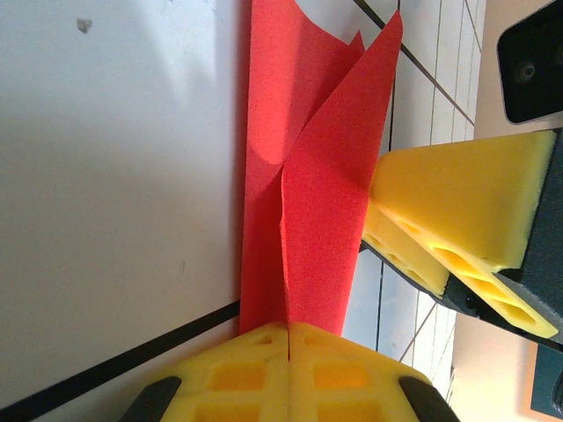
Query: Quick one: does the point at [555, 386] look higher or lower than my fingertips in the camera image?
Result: Lower
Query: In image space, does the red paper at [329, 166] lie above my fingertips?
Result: Yep
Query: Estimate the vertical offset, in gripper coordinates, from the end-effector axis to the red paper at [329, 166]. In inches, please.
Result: Up: 1.5 in
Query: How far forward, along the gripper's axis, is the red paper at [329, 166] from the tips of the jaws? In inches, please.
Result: Approximately 1.3 in
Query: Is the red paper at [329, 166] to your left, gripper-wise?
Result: Nope
